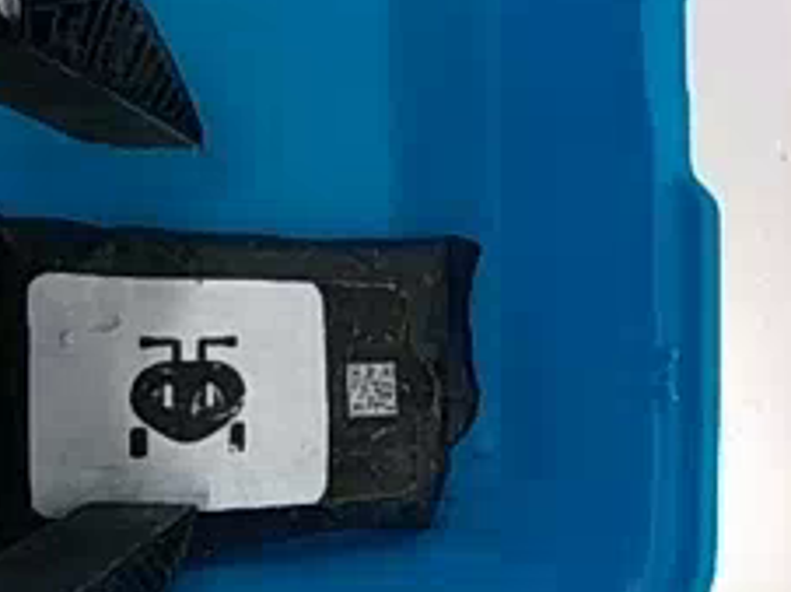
Were the photo reflected across its horizontal midline, where would the black package end up, right or left?
a. left
b. right
Answer: a
On which side should I place a label so it sits over the black package, right or left?
a. right
b. left
Answer: b
